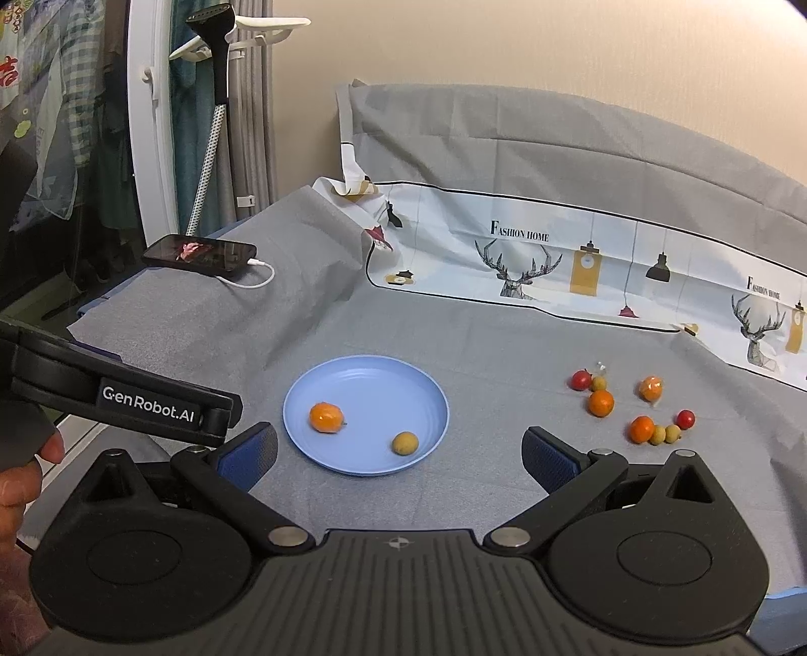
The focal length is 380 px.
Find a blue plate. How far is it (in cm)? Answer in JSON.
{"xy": [373, 376], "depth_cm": 51.5}
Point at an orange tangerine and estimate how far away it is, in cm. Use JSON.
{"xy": [327, 417], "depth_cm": 42.1}
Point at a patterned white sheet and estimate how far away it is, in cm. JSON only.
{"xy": [580, 263], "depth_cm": 72.4}
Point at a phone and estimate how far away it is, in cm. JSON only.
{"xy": [200, 254], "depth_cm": 44.5}
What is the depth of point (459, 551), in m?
0.054
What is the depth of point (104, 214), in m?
1.422
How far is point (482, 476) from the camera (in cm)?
39.8
